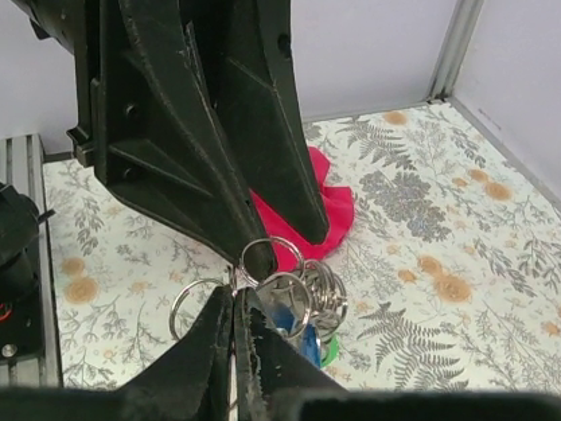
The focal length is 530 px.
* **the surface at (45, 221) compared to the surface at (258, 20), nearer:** surface at (258, 20)
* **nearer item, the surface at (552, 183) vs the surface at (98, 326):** surface at (98, 326)
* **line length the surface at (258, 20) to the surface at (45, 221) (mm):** 571
